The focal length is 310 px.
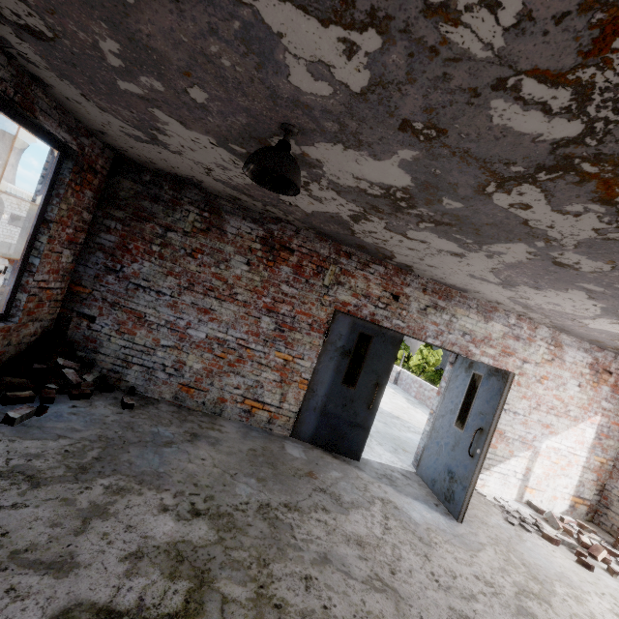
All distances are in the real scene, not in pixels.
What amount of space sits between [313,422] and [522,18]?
16.1ft

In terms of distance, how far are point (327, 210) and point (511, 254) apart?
6.38ft

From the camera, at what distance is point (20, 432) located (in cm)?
298

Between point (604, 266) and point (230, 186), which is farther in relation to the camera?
point (230, 186)

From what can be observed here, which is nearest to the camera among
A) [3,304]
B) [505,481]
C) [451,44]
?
[451,44]

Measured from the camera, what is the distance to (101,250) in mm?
4473

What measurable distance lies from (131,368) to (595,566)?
7.21 meters

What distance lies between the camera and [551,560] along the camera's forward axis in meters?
4.09

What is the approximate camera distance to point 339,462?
4.73 meters

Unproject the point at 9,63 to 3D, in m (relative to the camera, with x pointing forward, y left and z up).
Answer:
(2.62, 2.55, 2.09)

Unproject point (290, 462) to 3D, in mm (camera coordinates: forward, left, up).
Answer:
(4207, 256, -2084)

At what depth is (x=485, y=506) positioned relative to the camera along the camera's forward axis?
5.01 m

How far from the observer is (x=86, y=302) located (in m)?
4.48

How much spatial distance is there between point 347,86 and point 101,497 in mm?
3468

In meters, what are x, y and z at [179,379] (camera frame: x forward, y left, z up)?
(4.73, 1.99, -1.07)

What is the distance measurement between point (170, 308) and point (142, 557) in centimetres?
317

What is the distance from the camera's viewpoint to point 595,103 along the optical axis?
1.23m

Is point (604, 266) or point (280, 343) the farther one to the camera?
point (280, 343)

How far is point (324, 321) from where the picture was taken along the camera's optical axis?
16.4 feet

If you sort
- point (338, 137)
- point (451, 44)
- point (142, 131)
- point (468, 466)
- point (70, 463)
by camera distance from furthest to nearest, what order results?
point (468, 466) > point (142, 131) > point (70, 463) > point (338, 137) > point (451, 44)

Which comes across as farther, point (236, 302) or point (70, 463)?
point (236, 302)

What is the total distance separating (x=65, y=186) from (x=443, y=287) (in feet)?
18.3

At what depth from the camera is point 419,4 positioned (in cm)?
110
